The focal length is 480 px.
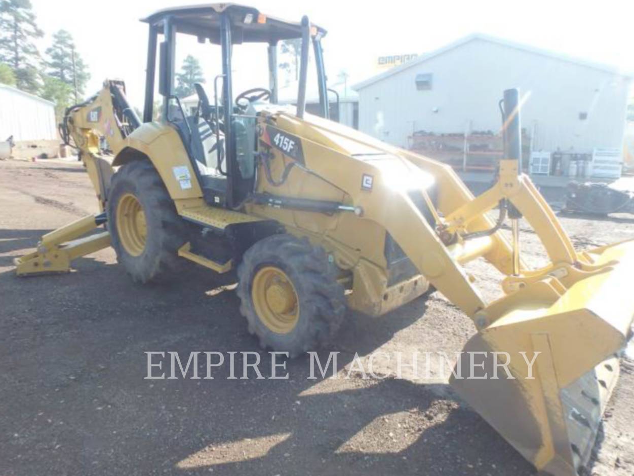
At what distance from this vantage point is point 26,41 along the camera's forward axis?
173 ft

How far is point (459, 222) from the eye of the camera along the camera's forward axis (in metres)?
3.62

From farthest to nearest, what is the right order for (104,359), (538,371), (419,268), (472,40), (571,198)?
(472,40) > (571,198) > (104,359) > (419,268) > (538,371)

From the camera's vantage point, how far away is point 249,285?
395 centimetres

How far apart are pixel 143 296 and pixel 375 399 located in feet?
9.86

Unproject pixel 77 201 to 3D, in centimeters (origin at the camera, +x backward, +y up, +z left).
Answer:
(-1164, 87, 570)

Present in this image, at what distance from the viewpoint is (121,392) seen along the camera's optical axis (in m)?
3.47

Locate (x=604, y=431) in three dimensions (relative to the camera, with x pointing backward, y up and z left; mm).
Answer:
(-3003, -1198, -1787)

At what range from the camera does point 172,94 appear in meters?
5.09

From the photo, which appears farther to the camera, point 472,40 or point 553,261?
point 472,40

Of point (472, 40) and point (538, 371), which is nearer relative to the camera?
point (538, 371)

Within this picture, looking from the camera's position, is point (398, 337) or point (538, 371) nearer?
point (538, 371)

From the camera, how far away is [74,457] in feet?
9.17

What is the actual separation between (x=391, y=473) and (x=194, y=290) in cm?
337

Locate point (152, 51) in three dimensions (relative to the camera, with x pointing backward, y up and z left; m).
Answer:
(-5.36, 2.07, 1.83)

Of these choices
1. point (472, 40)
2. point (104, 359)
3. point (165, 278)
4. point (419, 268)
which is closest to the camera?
point (419, 268)

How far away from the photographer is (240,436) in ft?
9.83

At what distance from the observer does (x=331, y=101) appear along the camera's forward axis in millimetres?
5373

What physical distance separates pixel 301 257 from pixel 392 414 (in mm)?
1249

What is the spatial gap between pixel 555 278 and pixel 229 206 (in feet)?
9.48

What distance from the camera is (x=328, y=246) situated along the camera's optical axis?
4022mm

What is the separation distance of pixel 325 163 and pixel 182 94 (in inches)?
113

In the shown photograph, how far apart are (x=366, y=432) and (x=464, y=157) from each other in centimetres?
1509
